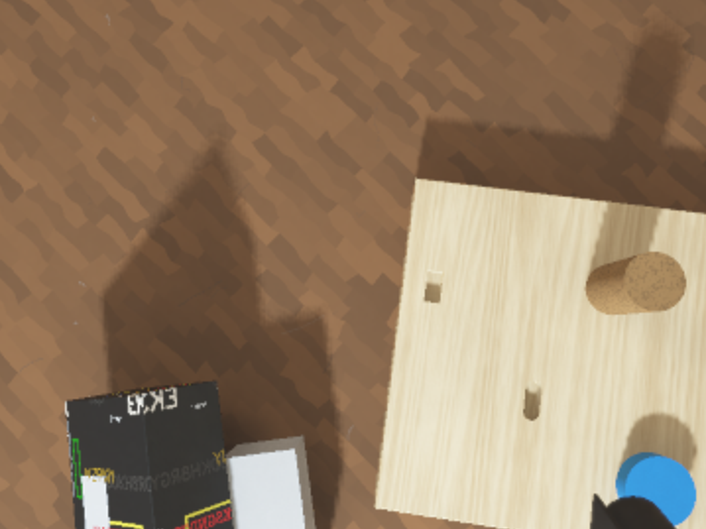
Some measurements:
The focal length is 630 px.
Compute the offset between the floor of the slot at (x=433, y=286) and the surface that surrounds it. 0.6 cm.
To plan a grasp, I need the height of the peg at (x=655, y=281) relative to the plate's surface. 5.1 cm.
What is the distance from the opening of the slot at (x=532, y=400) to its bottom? 0.8 cm.
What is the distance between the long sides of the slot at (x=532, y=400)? 0.8 cm.
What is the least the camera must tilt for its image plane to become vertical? 84°.
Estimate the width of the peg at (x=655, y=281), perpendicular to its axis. 2.7 cm.
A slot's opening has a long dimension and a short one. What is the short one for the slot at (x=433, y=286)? 0.8 cm.
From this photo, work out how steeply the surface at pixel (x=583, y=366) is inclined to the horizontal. 0°.
